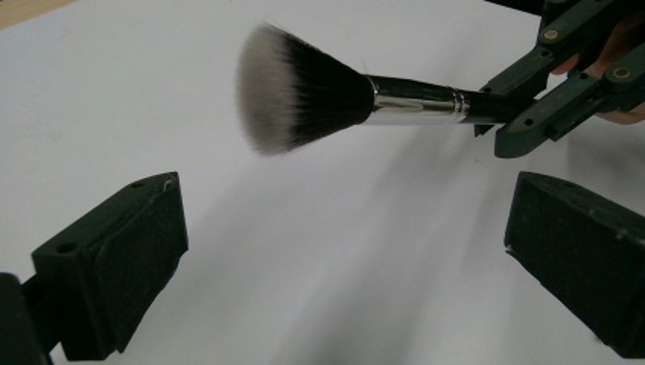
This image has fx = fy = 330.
Question: Range to the point at x=625, y=231?
[1] 4.8 inches
[2] 2.4 inches
[3] 1.7 inches
[4] 3.4 inches
Answer: 2

Question: Range to the point at x=609, y=280?
[1] 2.4 inches
[2] 1.1 inches
[3] 0.2 inches
[4] 0.5 inches
Answer: 1

Question: Range to the point at x=508, y=40?
[1] 4.0 inches
[2] 24.7 inches
[3] 7.4 inches
[4] 13.5 inches
Answer: 4

Question: Range to the point at x=149, y=136?
[1] 8.2 inches
[2] 17.3 inches
Answer: 1

Question: Range to the point at x=330, y=314?
[1] 6.0 inches
[2] 11.5 inches
Answer: 1

Question: Range to the point at x=64, y=210?
[1] 25.3 inches
[2] 6.7 inches
[3] 49.2 inches
[4] 13.0 inches
Answer: 2

Question: i need the depth for the point at x=475, y=222
[1] 1.8 inches
[2] 2.9 inches
[3] 4.7 inches
[4] 7.6 inches
Answer: 4

Question: Between the point at x=330, y=314 and the point at x=609, y=280, what's the distance?
[1] 1.2 inches
[2] 4.4 inches
[3] 2.3 inches
Answer: 2

